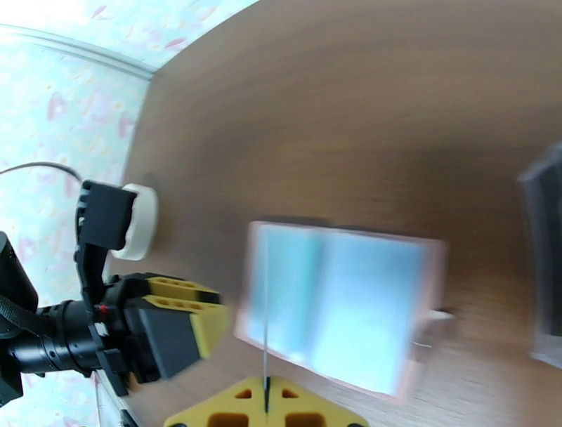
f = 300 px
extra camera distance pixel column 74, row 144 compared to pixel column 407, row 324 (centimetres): 35
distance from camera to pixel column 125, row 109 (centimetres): 59
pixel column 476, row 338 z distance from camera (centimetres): 13
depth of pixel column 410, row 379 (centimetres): 16
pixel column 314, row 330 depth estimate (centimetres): 20
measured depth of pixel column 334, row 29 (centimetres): 23
